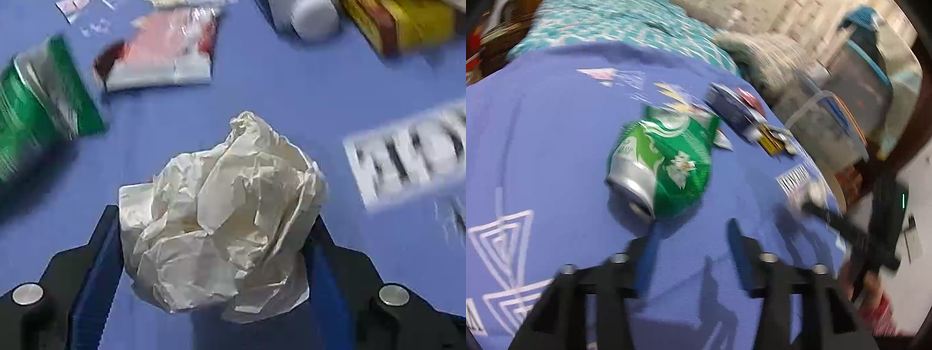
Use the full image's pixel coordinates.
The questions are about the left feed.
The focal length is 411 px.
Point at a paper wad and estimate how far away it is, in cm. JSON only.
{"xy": [230, 199], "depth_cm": 9.2}
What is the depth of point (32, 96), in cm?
22.7
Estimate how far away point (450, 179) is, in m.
0.15
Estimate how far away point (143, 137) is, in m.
0.24
